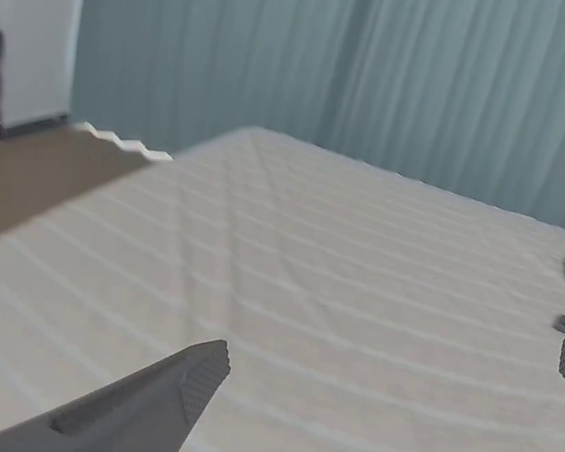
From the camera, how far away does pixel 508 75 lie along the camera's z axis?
3.998ft

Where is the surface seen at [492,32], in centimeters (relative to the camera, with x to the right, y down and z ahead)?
(84.6, -81.6, 116.7)

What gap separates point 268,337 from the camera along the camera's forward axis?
0.53m

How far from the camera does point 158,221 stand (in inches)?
28.75

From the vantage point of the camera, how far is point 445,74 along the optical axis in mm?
1317

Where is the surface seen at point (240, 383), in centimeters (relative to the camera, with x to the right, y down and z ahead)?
(-6.0, 19.6, 44.7)

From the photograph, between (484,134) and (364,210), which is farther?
(484,134)

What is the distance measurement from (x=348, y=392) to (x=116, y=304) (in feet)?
1.13

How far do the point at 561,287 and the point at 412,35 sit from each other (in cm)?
115.5

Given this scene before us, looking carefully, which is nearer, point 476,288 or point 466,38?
point 476,288

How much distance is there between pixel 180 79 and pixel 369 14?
3.323ft

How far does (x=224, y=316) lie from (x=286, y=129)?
1.29m

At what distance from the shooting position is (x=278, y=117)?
1676 millimetres

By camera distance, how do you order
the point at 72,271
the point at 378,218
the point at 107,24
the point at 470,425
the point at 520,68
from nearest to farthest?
the point at 470,425 → the point at 72,271 → the point at 378,218 → the point at 520,68 → the point at 107,24

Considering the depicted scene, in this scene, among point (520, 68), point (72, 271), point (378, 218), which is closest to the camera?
point (72, 271)

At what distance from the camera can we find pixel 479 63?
1.24 metres

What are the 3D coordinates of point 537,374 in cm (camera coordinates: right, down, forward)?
(41.3, 27.6, 48.9)

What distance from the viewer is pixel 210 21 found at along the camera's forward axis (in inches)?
62.08

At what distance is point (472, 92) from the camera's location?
1.31 metres

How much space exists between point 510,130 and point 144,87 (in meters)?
1.90

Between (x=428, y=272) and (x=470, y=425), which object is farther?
(x=428, y=272)

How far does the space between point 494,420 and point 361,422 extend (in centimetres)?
19.6

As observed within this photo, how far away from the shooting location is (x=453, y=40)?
124.0 centimetres
